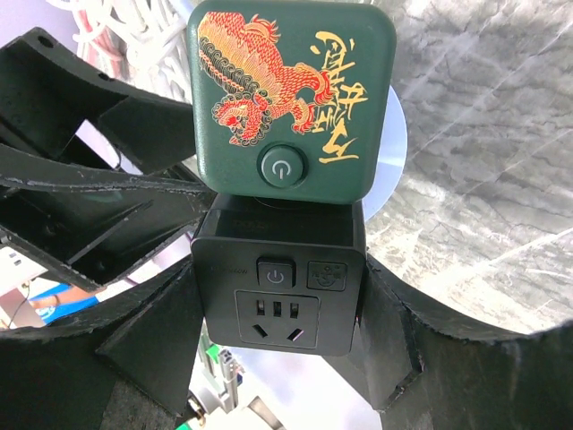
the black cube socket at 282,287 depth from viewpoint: 0.122 m
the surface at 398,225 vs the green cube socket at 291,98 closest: the green cube socket at 291,98
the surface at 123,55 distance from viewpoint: 0.455 m
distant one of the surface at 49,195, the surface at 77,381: the surface at 49,195
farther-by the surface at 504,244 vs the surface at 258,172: 0.088 m
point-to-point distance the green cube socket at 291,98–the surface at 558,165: 0.136 m
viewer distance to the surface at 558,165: 0.159 m
